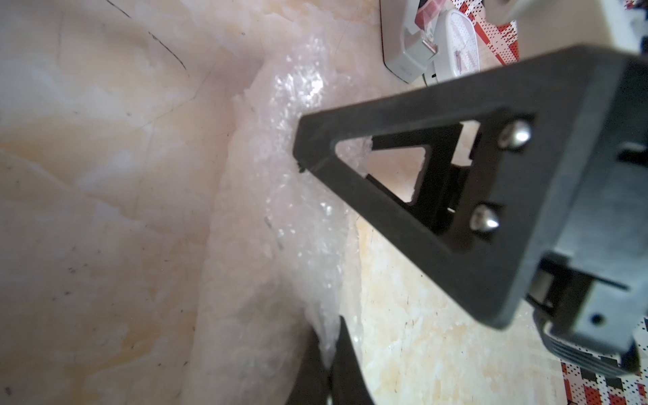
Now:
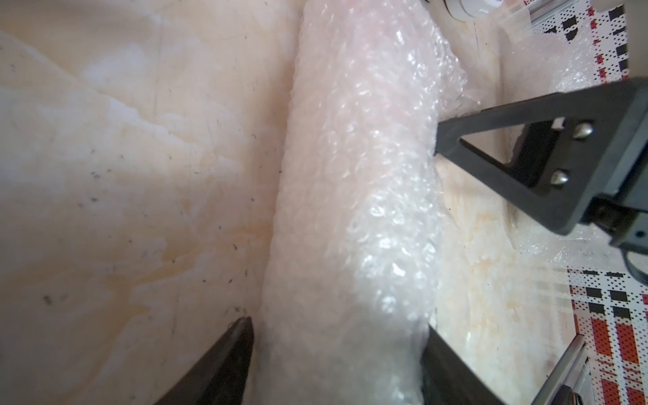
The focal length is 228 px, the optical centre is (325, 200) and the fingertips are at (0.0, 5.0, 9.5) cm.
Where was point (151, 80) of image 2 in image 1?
[136, 181]
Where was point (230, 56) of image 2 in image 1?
[211, 153]
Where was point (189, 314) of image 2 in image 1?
[140, 398]
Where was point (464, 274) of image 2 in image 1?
[435, 342]
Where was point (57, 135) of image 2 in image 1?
[44, 237]
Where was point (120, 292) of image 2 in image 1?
[77, 380]
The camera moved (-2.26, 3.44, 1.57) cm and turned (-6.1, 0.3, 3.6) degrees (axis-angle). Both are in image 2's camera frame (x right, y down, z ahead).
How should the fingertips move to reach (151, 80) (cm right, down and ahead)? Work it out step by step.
In image 1: (136, 181)
Lens distortion: small
Corrected for the turn = (136, 181) rotated by (6.1, -0.3, -3.6) degrees = (130, 168)
Disparity in y = 168 - 80 = 88 px
Pixels from centre = 168 - 200 = -32 px
Depth = (focal length * move down - pixels from centre * move ahead) / disparity = (228 * 3.44 - (-32) * 1.57) / 88 = (784.32 - (-50.24)) / 88 = 834.56 / 88 = 9.5 cm
Right of the camera: about -7.3 cm
Down from the camera: about -4.7 cm
From the fingertips = (right, down, depth) - fingertips = (-7.3, -4.7, 9.5) - (0.0, 5.0, 9.5) = (-7.3, -9.7, 0.0) cm
Is that point where the fingertips would close? no
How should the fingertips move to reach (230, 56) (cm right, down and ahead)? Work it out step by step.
In image 1: (211, 153)
Lens distortion: small
Corrected for the turn = (211, 153) rotated by (6.1, -0.3, -3.6) degrees = (203, 134)
Disparity in y = 134 - 56 = 78 px
Pixels from centre = 134 - 200 = -66 px
Depth = (focal length * move down - pixels from centre * move ahead) / disparity = (228 * 3.44 - (-66) * 1.57) / 78 = (784.32 - (-103.62)) / 78 = 887.94 / 78 = 11.4 cm
Right of the camera: about -4.8 cm
Down from the camera: about -6.7 cm
From the fingertips = (right, down, depth) - fingertips = (-4.8, -6.7, 11.4) - (0.0, 5.0, 9.5) = (-4.8, -11.7, 1.9) cm
Is that point where the fingertips would close? no
